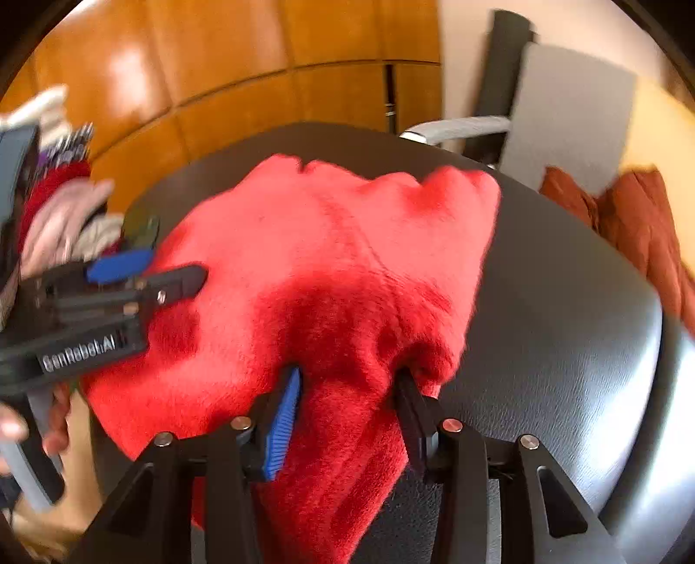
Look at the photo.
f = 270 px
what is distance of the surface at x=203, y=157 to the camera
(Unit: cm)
51.6 centimetres from the camera.
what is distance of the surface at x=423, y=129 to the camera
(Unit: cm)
47.4 centimetres from the camera.
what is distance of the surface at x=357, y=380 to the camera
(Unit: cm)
10.0 centimetres from the camera.
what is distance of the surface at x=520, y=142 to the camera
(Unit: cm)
57.4 centimetres from the camera.
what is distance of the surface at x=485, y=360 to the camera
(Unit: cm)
13.8 centimetres from the camera.
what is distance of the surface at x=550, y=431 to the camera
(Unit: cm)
10.2 centimetres from the camera.
